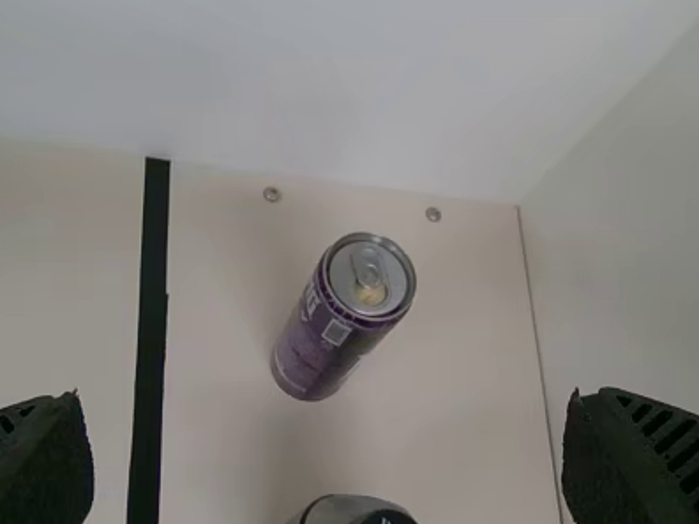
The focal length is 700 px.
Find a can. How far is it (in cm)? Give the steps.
Location: (359, 295)
Opposite edges: (302, 297), (380, 339)
Span in the image = √((380 − 302)² + (339 − 297)²) = 89 px
Physical span ≈ 5.2 cm
Distance from the camera = focal length × physical span / span in the image = 700 × 5.2 / 89 = 40.9 cm
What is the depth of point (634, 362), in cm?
48.4
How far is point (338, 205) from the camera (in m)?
0.57
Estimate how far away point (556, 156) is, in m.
0.57
